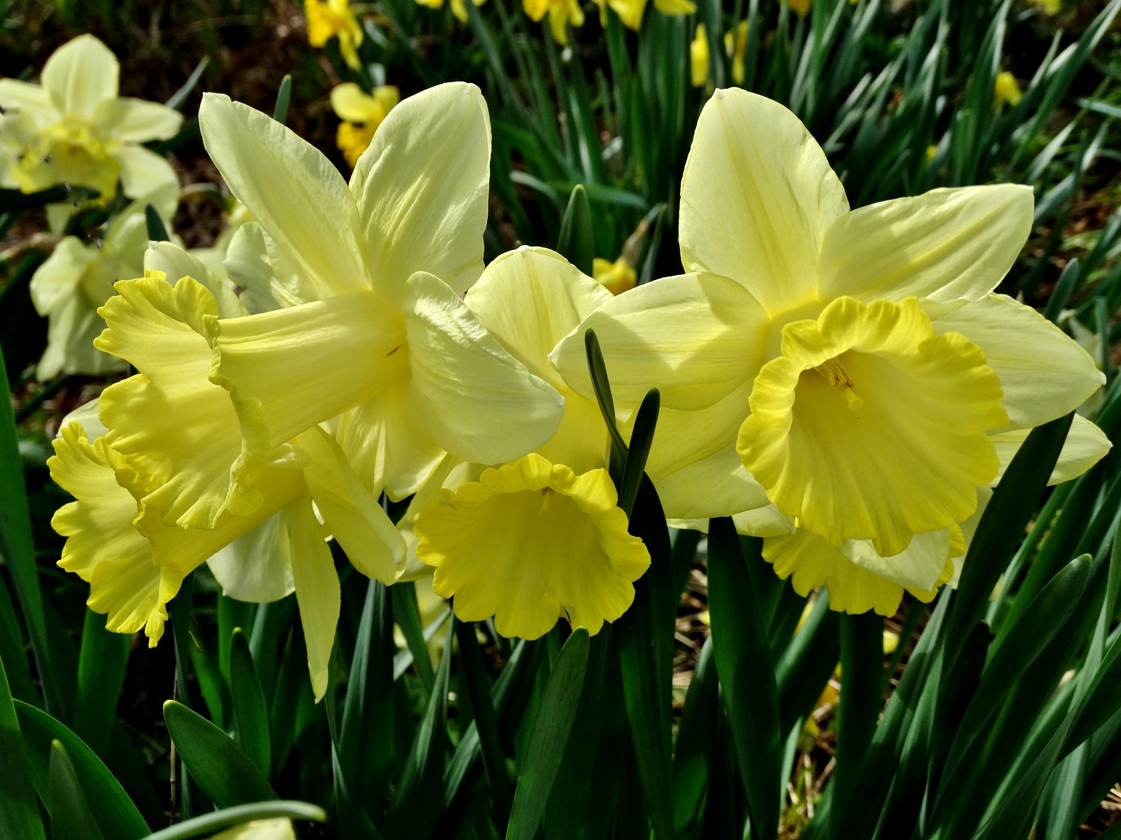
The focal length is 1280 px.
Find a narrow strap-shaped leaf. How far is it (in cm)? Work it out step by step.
Location: (1002, 532)
Opposite edges: (944, 666), (1052, 420)
Size in pixels = √((1052 - 944)² + (666 - 420)²) = 269 px
True size ≈ 5.0 cm
Depth = focal length × true size / size in pixels = 1280 × 5.0 / 269 = 23.8 cm
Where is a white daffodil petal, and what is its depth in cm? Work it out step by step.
Location: (757, 198)
Opposite edges: (737, 88), (777, 310)
Size in pixels = √((777 - 737)² + (310 - 88)²) = 226 px
True size ≈ 4.1 cm
Depth = focal length × true size / size in pixels = 1280 × 4.1 / 226 = 23.2 cm
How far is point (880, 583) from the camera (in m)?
0.251
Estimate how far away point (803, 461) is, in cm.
22.9
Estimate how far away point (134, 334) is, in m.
0.244
